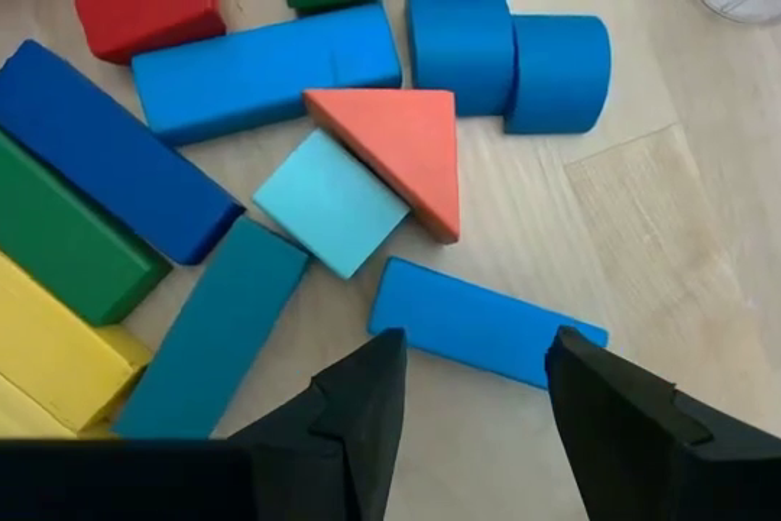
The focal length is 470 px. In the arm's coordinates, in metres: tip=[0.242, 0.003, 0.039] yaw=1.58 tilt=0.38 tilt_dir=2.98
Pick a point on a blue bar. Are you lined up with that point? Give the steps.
Blue bar: at (488, 324)
Where the gripper would land: (463, 324)
Offset right in the picture ≈ 0.008 m
Offset up in the picture ≈ 0.000 m
Picture right, in the arm's axes = (cos(yaw), sin(yaw)) = (cos(1.58), sin(1.58)) = (-0.009, 1.000)
Picture up, in the arm's axes = (-sin(yaw), cos(yaw)) = (-1.000, -0.009)
Move = offset right * picture right + offset up * picture up = 0.008 * (-0.009, 1.000) + 0.000 * (-1.000, -0.009) = (0.000, 0.008) m
Goal = tip + move = (0.242, 0.003) + (0.000, 0.008) = (0.242, 0.011) m
Distance to move = sqrt(0.000^2 + 0.008^2) = 0.008 m
Lined up (within 0.02 m)? 0.008 < 0.02, so yes
